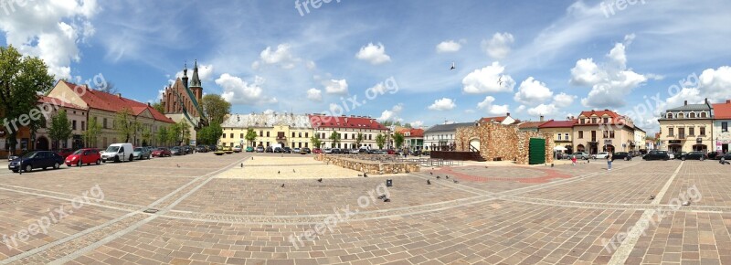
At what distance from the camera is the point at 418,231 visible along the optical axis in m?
7.11

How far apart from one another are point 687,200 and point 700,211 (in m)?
2.01

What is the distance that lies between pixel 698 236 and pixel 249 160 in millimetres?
34690

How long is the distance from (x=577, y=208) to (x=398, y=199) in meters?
5.15

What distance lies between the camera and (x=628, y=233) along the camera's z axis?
21.9ft

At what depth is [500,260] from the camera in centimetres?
534

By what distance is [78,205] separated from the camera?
370 inches

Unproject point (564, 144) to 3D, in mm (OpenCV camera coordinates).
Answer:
(41235, 2559, 68000)

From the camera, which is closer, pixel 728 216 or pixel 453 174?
pixel 728 216

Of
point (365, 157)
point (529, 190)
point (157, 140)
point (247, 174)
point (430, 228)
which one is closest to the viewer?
point (430, 228)

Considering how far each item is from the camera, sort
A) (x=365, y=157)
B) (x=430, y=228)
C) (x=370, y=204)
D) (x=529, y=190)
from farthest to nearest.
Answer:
(x=365, y=157), (x=529, y=190), (x=370, y=204), (x=430, y=228)

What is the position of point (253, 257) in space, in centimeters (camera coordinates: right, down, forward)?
(-189, 210, 552)

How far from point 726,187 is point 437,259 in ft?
49.4

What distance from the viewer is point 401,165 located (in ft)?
71.1

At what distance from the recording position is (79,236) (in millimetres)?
6484

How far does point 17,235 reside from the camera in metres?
6.49

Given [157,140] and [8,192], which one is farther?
[157,140]

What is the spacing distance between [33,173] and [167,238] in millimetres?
20980

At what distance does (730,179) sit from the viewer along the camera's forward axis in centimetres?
1608

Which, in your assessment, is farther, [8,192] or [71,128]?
[71,128]

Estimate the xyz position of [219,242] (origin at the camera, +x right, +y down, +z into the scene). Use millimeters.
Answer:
(-2779, 2100, 6250)

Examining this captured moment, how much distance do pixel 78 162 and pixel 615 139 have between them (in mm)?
78144

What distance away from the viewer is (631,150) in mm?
66938
